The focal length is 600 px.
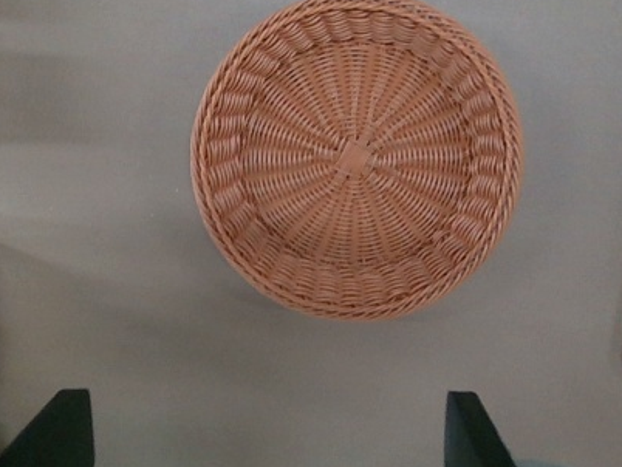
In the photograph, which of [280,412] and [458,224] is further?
[280,412]

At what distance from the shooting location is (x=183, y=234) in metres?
0.609

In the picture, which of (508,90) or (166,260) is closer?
(508,90)

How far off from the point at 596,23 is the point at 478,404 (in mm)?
521

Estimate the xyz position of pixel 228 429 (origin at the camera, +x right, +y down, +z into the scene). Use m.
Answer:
(-0.089, 0.210, 0.655)

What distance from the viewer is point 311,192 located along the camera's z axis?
0.581m

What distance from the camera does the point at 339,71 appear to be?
21.80 inches

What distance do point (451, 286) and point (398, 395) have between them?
0.151 m

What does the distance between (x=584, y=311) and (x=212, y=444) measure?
414 mm

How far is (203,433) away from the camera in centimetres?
65.7

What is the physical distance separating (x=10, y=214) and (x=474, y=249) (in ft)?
1.518

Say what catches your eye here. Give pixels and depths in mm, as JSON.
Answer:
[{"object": "basket", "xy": [356, 153], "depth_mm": 570}]

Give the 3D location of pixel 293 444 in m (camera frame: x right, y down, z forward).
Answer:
(-0.019, 0.226, 0.654)

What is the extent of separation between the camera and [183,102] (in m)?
0.580

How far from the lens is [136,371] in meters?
0.646

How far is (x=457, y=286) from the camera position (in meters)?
0.551

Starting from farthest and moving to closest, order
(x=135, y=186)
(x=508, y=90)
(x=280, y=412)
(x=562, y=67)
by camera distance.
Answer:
(x=280, y=412), (x=135, y=186), (x=562, y=67), (x=508, y=90)

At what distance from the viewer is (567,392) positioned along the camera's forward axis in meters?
0.625
